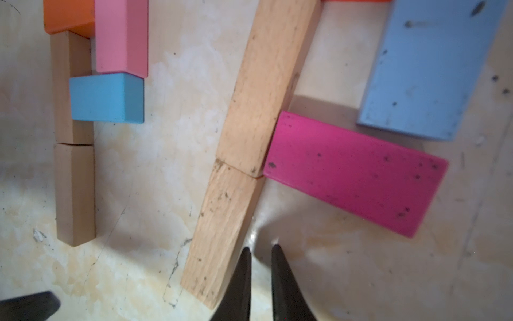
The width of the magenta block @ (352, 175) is 1.1 in.
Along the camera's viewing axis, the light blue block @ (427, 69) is 2.3 in out.
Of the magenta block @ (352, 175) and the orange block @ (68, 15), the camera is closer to the magenta block.
